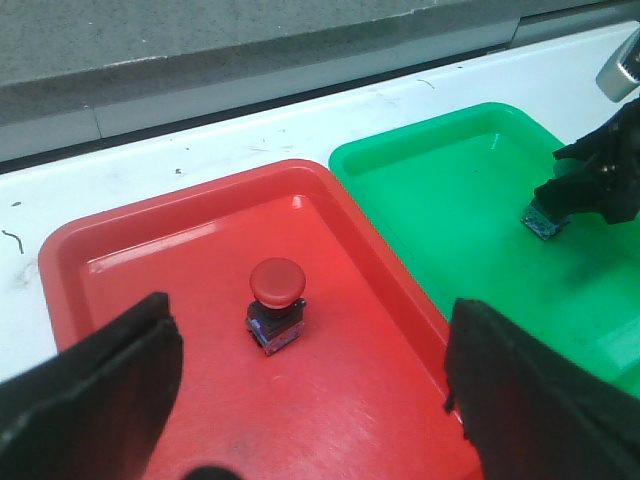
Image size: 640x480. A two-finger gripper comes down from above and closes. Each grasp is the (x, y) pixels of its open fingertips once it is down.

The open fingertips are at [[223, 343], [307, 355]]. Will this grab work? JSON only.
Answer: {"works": false, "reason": "misses"}

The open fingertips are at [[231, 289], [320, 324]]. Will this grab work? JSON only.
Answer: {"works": true}

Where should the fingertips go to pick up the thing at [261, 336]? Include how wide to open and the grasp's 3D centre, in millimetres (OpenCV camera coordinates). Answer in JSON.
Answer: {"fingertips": [[235, 300], [317, 303]], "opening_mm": 59, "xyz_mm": [-32, 61, 355]}

